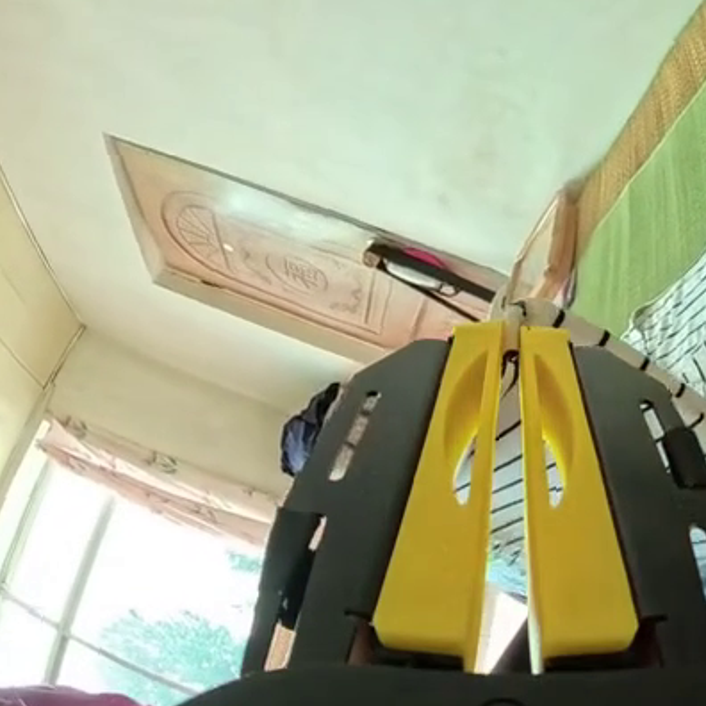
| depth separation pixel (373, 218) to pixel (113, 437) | 1.94 metres |
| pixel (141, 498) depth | 3.62 metres |
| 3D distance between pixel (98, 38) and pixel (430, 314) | 1.90 metres |
